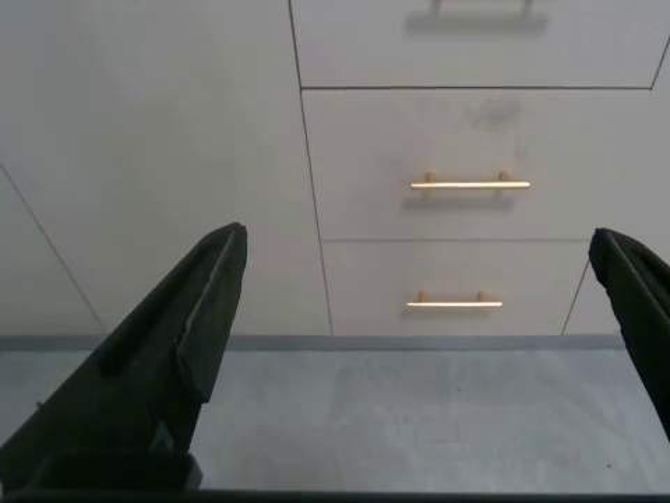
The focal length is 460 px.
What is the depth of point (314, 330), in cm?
84.4
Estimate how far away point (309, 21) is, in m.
0.49
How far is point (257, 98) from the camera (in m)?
0.55
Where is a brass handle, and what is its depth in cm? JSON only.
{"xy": [504, 183], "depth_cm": 61.4}
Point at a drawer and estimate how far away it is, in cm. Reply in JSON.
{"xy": [373, 42], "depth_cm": 50.6}
